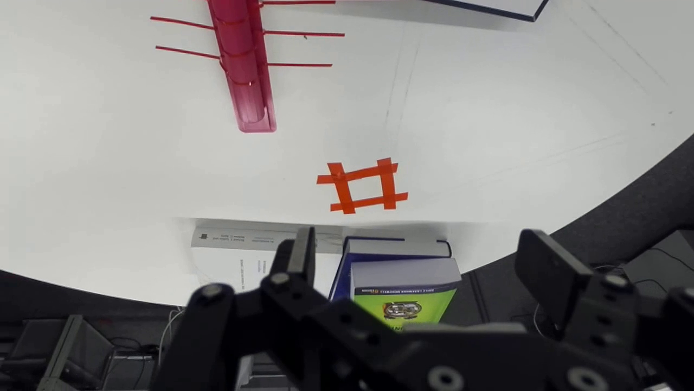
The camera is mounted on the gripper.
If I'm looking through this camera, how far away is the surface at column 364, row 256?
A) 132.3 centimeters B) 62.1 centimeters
B)
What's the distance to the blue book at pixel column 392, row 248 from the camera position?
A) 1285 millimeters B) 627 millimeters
B)
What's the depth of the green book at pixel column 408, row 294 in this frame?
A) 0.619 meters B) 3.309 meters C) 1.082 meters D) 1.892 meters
A)
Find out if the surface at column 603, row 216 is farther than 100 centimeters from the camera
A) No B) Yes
B)
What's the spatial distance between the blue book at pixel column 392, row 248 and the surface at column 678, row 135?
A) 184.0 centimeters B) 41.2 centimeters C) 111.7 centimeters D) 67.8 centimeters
B)
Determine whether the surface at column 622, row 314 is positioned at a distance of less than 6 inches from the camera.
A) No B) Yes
B)
